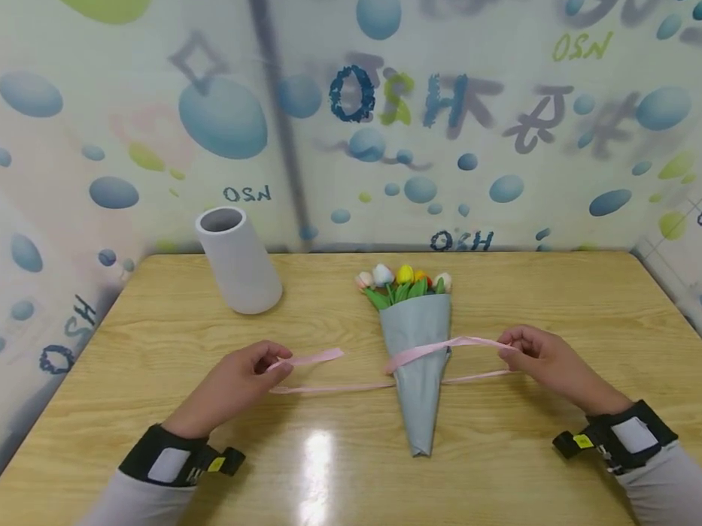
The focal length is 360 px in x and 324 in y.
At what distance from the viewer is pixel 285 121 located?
0.53 metres

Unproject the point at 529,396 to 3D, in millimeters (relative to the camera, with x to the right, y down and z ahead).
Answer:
(257, 214, 495)

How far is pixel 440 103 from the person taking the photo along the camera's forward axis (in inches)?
19.90

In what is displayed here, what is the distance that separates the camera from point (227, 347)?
0.57 metres

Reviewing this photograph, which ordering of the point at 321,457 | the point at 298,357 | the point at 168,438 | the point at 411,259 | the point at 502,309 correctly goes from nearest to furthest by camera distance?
1. the point at 168,438
2. the point at 321,457
3. the point at 298,357
4. the point at 502,309
5. the point at 411,259

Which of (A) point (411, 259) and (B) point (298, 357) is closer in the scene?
(B) point (298, 357)

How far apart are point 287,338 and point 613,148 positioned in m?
0.62

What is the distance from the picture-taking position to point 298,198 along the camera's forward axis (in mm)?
642

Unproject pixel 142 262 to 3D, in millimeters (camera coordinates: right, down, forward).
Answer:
(-402, -2, 730)

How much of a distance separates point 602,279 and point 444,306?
0.34m

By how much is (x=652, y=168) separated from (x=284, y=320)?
2.166ft

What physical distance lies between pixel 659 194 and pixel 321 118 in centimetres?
59.2

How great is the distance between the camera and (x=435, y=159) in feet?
1.92

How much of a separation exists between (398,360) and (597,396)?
0.820 feet

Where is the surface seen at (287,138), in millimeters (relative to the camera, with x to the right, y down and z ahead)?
(-95, -210, 549)

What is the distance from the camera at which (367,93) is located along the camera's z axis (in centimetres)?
51.8

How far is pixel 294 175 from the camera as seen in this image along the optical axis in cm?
60.2

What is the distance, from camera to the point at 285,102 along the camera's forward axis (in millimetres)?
507

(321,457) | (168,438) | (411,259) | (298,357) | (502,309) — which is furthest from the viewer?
(411,259)

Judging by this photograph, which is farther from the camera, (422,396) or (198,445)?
(422,396)

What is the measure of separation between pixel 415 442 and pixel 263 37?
0.59 metres

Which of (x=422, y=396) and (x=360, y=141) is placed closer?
(x=422, y=396)

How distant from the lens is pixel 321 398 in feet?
1.66
